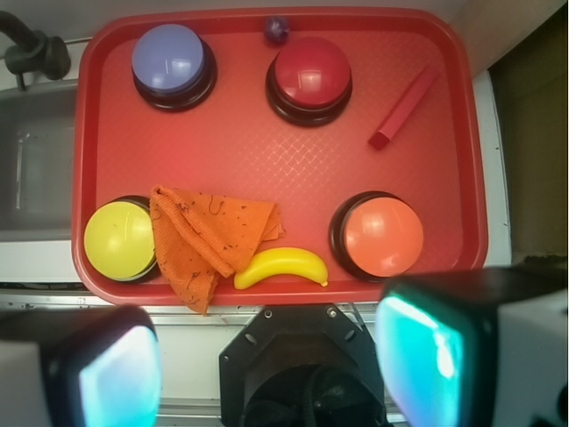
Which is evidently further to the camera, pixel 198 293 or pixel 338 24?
pixel 338 24

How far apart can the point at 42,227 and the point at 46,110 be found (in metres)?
0.129

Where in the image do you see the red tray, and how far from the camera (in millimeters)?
[267, 151], 300 millimeters

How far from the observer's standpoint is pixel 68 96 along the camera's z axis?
30.7cm

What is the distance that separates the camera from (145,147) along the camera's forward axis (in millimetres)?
300

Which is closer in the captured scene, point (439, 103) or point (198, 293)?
point (198, 293)

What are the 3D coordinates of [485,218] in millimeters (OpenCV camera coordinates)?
(216, 1, 282)

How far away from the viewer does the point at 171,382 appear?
0.925ft

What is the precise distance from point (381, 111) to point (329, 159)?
3.05 inches

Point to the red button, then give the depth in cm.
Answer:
(310,75), 27.0 cm

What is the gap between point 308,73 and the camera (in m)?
0.270

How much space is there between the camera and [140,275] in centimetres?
26.6

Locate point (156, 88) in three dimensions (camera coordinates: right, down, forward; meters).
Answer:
(-0.110, -0.126, 0.279)

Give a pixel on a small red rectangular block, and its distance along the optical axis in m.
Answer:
[404, 106], 0.280 m

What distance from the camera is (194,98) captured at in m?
0.297

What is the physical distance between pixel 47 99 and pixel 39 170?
3.21 inches

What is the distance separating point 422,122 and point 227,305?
0.904 feet

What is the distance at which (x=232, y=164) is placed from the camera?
29.9 cm

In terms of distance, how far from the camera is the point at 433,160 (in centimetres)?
30.0
